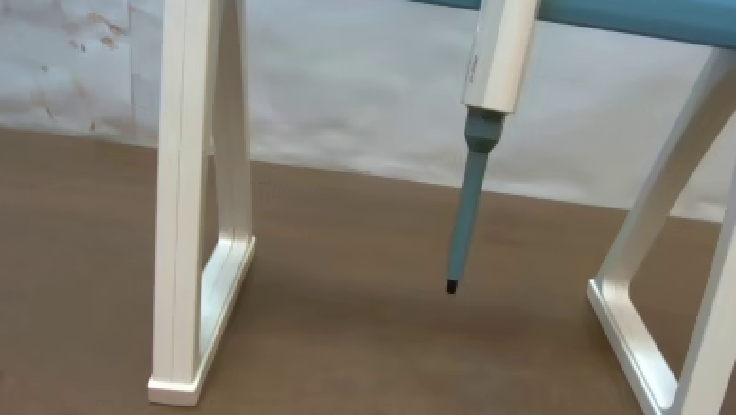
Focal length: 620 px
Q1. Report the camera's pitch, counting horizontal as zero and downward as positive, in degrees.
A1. 26

